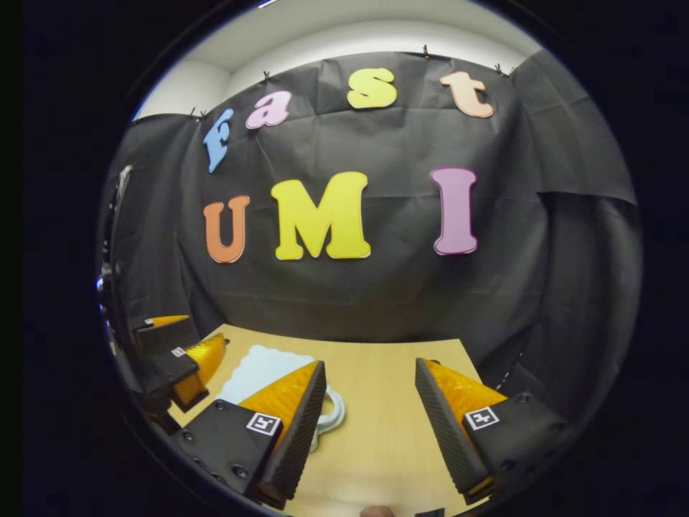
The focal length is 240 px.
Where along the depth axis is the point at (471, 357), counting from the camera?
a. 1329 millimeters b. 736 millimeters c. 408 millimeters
b.
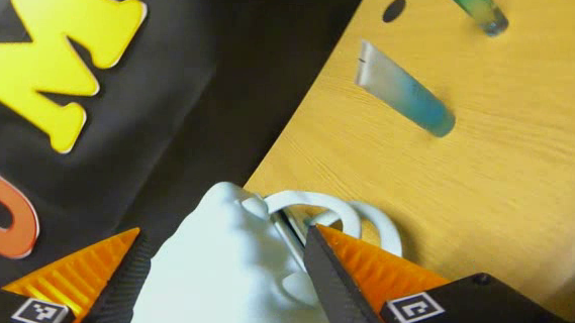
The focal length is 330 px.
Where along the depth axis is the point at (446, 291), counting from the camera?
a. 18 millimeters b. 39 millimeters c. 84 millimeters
c.
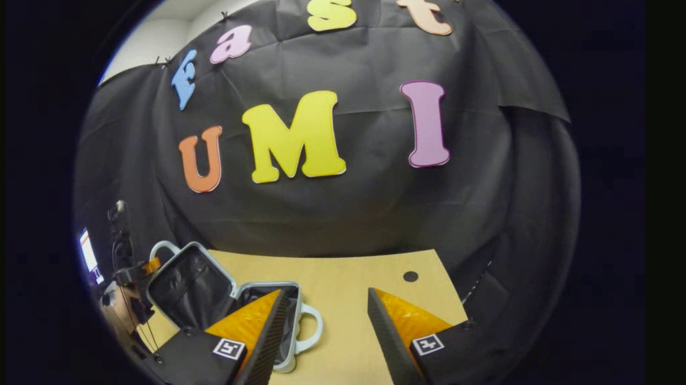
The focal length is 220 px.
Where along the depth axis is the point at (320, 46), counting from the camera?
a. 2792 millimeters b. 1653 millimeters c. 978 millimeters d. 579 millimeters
d.
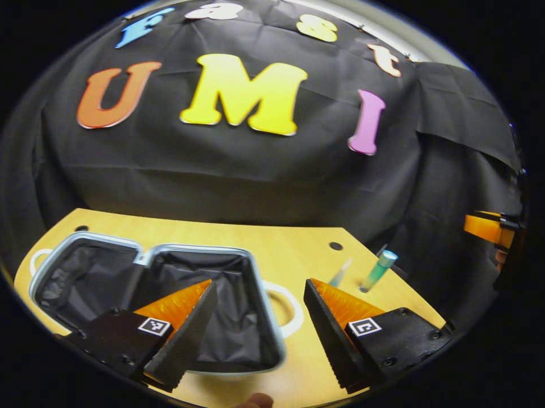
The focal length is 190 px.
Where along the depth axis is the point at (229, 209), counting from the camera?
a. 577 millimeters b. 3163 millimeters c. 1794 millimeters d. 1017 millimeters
a.
